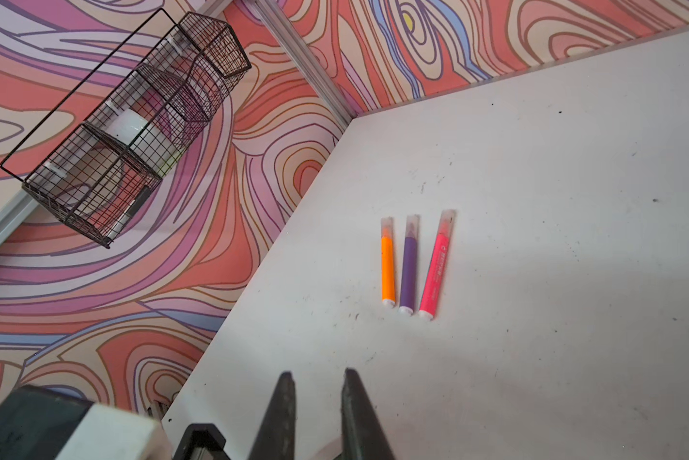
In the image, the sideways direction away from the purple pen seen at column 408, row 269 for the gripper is left.
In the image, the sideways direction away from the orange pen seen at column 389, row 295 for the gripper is left.
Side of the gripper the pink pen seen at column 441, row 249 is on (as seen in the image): right
